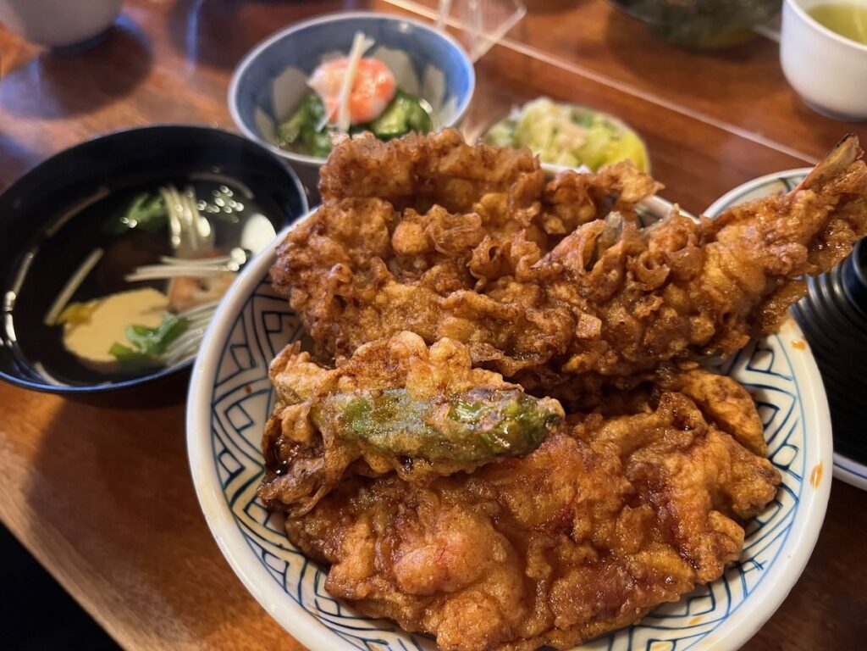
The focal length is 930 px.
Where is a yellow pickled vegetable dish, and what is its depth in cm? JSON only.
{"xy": [570, 136], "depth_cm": 38.7}
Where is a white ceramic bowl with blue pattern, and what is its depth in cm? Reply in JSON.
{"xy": [333, 39], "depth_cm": 43.2}
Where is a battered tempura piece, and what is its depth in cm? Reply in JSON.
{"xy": [392, 419], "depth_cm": 23.8}
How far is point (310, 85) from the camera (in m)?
0.425
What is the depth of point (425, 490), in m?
0.247
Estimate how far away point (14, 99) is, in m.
0.443
